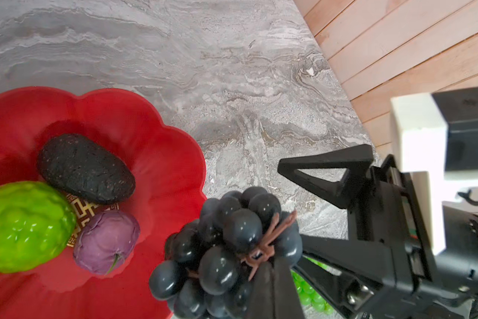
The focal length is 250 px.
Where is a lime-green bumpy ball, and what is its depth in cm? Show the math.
Position in the image: (23, 219)
Edge pixels: (1, 186), (38, 264)
Apparent size = √((38 − 1)² + (264 − 186)²) = 86 px
True size ≈ 6.9 cm
Depth = focal length × true size ÷ apparent size = 250 × 6.9 ÷ 86 = 20.1 cm
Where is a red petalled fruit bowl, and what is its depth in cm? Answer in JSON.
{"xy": [47, 306], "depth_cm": 23.8}
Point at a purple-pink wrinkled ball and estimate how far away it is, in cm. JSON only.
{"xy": [107, 238], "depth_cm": 24.1}
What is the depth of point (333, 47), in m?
0.64
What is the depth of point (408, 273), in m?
0.14
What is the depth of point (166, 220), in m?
0.31
